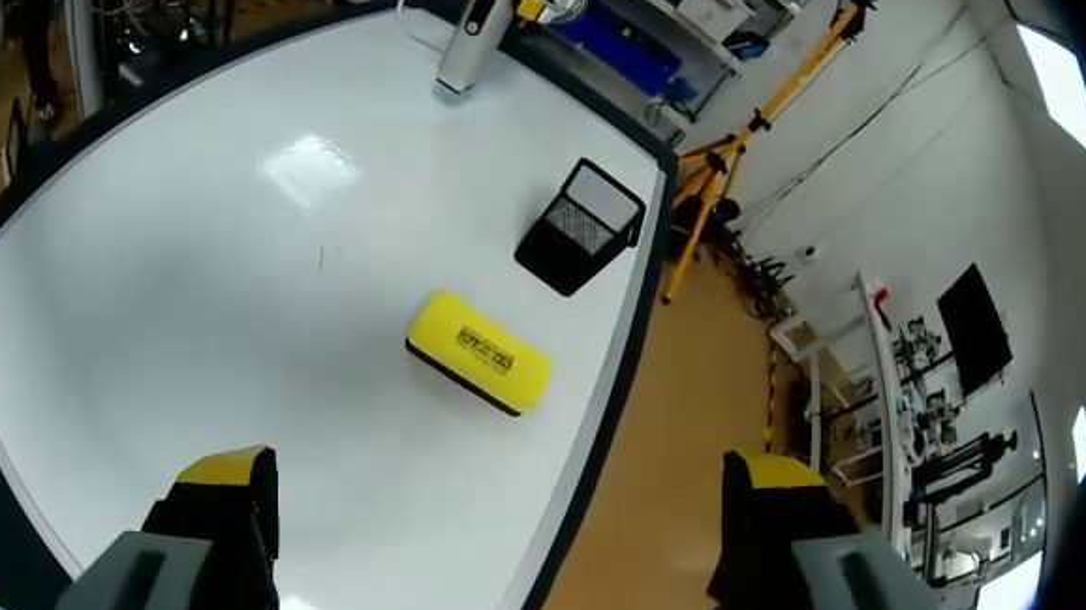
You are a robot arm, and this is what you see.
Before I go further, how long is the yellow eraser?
11.3 centimetres
